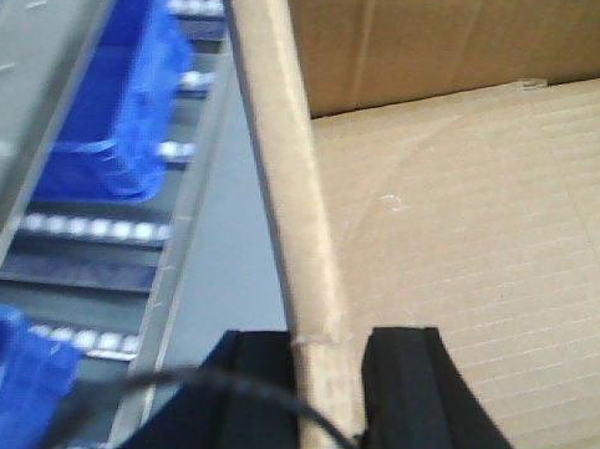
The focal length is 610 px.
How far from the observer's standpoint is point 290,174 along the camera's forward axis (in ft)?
0.35

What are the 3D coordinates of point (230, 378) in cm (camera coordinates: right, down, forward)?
(-1.0, 2.3, 9.5)

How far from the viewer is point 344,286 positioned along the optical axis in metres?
0.30

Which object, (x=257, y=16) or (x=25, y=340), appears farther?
(x=25, y=340)

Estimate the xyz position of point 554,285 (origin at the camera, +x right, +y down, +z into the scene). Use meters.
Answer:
(0.126, 0.030, 0.304)

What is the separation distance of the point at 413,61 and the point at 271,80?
8.45 inches

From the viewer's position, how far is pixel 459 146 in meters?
0.33

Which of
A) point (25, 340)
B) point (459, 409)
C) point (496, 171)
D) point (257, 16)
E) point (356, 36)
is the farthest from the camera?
point (25, 340)

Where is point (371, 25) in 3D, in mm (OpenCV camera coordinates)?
(32, -90, 273)

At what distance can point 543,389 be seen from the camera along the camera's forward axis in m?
0.29

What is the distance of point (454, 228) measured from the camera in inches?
12.37

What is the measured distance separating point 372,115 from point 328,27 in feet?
0.27

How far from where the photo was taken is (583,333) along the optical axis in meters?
0.30

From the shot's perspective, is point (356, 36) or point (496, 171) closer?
point (356, 36)

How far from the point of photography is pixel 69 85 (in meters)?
0.46

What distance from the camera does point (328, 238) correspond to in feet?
0.34

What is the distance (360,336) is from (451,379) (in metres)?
0.20

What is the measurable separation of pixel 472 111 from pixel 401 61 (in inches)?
2.38

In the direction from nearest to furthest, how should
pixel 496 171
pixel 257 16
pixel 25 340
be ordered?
pixel 257 16 → pixel 496 171 → pixel 25 340

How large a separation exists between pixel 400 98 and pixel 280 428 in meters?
0.28

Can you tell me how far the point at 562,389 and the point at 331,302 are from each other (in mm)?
230

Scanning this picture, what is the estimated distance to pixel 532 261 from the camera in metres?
0.31

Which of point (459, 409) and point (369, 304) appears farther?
point (369, 304)
